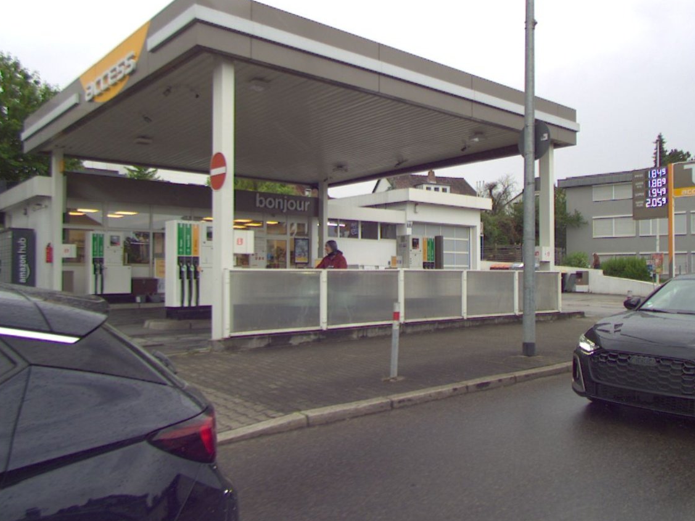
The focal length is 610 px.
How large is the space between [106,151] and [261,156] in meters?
4.40

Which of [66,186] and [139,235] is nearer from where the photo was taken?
[66,186]

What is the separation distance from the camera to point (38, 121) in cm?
1546

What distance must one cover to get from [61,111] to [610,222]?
165 feet

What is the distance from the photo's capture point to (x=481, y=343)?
10.2 metres

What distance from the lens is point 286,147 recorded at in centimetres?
1727

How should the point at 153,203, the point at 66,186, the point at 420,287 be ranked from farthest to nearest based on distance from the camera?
1. the point at 153,203
2. the point at 66,186
3. the point at 420,287

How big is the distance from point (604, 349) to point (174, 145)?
13.6m

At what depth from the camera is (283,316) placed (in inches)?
392

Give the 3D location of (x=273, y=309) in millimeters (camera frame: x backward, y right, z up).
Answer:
(-9861, -1187, -755)

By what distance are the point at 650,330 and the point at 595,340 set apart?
579 millimetres

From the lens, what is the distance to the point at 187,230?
12654mm

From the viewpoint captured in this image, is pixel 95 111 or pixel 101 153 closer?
pixel 95 111

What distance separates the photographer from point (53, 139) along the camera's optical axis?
15282mm

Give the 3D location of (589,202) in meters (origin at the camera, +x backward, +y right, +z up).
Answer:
(-55.63, 22.04, 5.08)

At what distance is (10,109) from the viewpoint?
24.1 meters

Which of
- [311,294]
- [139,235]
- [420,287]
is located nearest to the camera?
[311,294]

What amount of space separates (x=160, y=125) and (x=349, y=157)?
20.0ft

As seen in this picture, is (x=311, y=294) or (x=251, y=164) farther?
(x=251, y=164)

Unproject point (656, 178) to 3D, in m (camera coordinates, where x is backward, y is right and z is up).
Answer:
(-22.92, 11.59, 2.95)

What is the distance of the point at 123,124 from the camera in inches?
570

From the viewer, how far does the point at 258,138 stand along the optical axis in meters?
16.2

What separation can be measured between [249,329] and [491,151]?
10.7m
